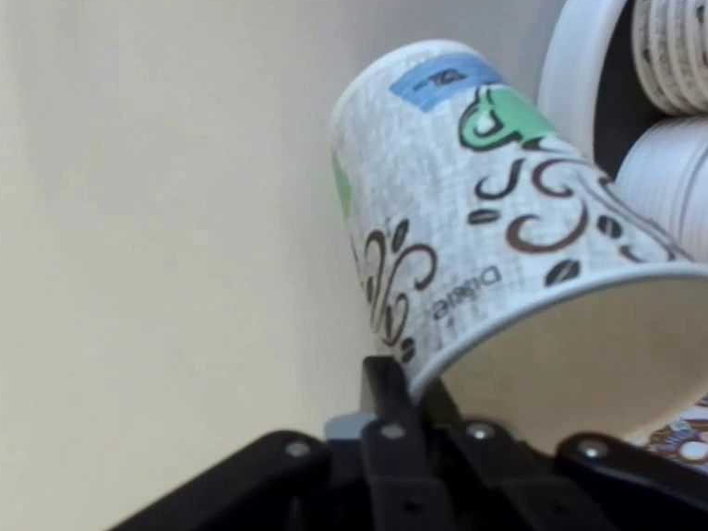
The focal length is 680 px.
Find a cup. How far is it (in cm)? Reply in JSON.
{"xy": [462, 198], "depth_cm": 15.6}
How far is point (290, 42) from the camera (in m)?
0.291
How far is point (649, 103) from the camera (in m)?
0.340
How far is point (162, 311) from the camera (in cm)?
29.4
